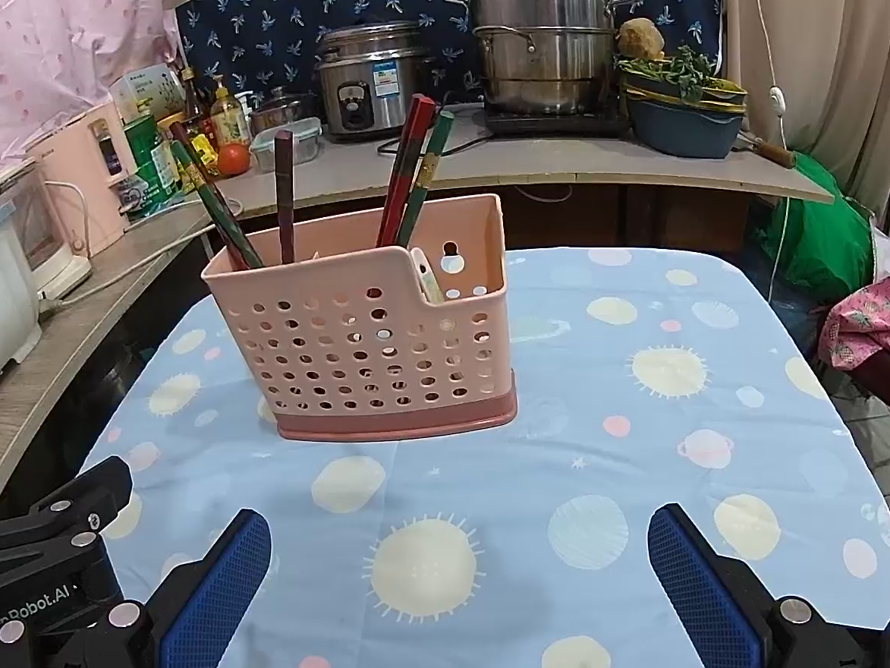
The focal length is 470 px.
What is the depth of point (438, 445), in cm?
32.6
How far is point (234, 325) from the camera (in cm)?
28.1
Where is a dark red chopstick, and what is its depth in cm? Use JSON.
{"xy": [421, 111], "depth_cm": 18.9}
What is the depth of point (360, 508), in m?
0.294
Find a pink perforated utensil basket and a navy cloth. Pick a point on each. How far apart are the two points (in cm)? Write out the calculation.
Pink perforated utensil basket: pixel (350, 354), depth: about 28.9 cm
Navy cloth: pixel (253, 32), depth: about 91.4 cm
Gap across the image: about 105.3 cm
Depth gap = 91.4 - 28.9 = 62.5 cm
Distance = sqrt(gap across the image^2 + depth gap^2) = sqrt(105.3^2 + 62.5^2) = 122.5 cm
